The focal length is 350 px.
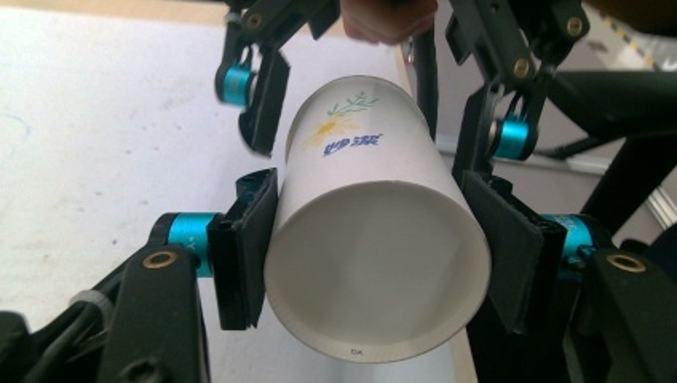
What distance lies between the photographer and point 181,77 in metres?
0.334

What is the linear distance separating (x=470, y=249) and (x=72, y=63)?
41.2cm

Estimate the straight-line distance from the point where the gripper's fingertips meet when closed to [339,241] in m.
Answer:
0.037

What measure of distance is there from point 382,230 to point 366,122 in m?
0.034

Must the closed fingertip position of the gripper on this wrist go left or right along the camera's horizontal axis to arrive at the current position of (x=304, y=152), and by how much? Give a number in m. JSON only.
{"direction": "left", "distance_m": 0.019}

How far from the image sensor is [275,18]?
12.7 cm

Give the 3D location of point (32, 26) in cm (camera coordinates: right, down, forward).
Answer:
(-33.5, -18.1, 37.8)

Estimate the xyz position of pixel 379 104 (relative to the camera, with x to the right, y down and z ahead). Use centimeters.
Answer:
(1.2, -2.7, 10.6)

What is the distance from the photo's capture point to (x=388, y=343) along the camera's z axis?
0.086 m

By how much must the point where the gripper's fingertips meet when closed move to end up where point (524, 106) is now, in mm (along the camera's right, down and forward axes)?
(57, -38, 10)

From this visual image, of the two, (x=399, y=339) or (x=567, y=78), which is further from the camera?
(x=567, y=78)

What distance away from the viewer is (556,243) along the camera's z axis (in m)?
0.069

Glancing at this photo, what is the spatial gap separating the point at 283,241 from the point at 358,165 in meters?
0.024

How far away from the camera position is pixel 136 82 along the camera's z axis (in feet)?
1.060

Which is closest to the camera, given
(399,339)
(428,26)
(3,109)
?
(399,339)

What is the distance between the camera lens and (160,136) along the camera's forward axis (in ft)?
0.904

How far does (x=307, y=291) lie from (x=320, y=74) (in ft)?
1.037

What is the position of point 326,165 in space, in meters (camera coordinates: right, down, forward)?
(-0.003, -0.006, 0.084)

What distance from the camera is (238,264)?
0.074m

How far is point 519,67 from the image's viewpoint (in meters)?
0.118

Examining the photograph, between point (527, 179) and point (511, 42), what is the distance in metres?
1.183

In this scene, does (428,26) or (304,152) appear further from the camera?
(428,26)

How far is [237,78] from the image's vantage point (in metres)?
0.129

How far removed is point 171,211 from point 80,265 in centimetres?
5.7

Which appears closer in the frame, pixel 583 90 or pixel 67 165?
pixel 67 165

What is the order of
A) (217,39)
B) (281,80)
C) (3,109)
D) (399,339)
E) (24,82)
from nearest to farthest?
1. (399,339)
2. (281,80)
3. (3,109)
4. (24,82)
5. (217,39)

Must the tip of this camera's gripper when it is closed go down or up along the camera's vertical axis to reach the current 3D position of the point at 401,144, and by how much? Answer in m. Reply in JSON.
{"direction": "up", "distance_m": 0.019}
